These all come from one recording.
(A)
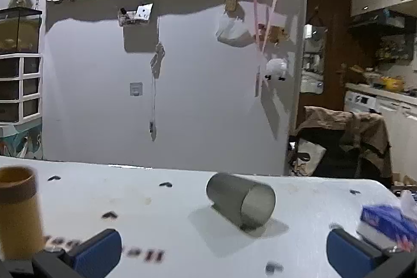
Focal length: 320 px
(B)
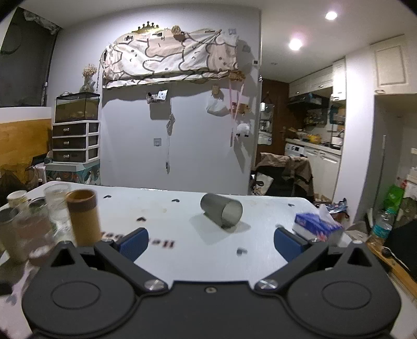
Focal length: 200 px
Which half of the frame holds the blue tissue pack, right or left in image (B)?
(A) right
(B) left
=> A
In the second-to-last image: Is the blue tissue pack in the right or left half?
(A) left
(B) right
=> B
